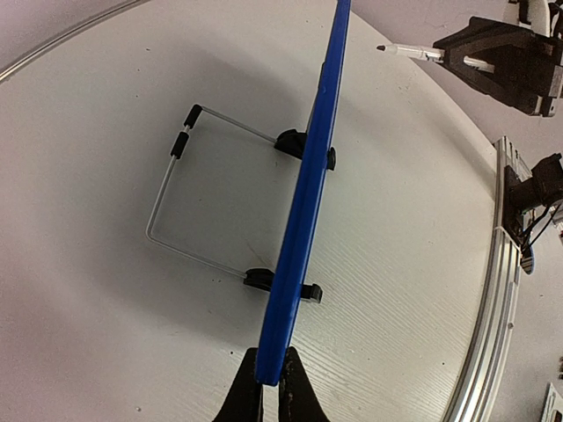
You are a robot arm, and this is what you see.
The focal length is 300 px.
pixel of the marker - column 413, row 53
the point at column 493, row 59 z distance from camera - 17.6 cm
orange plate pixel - not in the image
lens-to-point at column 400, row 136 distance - 43.7 cm
